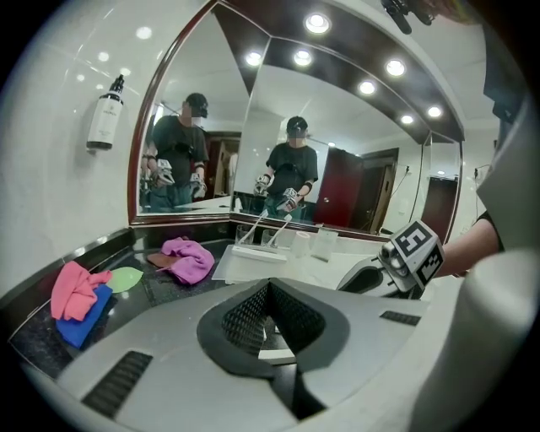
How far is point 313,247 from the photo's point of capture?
575mm

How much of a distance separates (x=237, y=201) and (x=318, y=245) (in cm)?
118.9

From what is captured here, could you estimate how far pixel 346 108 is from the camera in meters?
1.091

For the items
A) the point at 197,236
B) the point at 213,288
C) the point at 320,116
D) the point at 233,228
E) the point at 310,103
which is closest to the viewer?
the point at 213,288

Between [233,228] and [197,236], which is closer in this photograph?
[197,236]

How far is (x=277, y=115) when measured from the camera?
1.629 m

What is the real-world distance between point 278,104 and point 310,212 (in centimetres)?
168.0

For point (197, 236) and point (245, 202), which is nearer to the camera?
point (197, 236)

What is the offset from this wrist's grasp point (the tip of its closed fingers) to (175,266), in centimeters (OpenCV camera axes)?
(-26.2, 9.5, 18.6)

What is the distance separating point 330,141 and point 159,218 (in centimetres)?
245.4

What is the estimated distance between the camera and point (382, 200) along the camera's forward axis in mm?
2199

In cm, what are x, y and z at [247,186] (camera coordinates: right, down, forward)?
(-30.1, -41.0, 193.2)

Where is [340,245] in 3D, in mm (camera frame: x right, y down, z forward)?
(400, 174, 627)

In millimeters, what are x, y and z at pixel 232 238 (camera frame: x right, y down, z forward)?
(-163, 118, 582)

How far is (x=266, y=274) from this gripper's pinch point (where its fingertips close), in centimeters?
26.2

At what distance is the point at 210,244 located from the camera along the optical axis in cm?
50.5

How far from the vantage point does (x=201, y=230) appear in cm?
47.8

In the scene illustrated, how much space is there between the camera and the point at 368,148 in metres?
1.685

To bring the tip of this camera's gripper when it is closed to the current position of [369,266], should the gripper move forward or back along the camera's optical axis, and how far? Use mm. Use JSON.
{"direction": "forward", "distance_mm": 82}

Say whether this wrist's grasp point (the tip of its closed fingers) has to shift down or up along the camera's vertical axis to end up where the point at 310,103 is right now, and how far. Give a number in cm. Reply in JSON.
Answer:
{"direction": "up", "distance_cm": 139.2}

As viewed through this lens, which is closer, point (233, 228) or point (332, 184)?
point (233, 228)

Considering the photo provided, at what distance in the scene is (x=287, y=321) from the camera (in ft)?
0.245

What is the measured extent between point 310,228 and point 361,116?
1.637 m

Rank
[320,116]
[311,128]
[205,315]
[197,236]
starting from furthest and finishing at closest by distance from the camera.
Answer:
[311,128] → [320,116] → [197,236] → [205,315]

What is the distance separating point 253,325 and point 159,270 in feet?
1.165

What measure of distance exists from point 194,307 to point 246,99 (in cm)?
198.2

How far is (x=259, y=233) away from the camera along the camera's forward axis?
1.847 feet
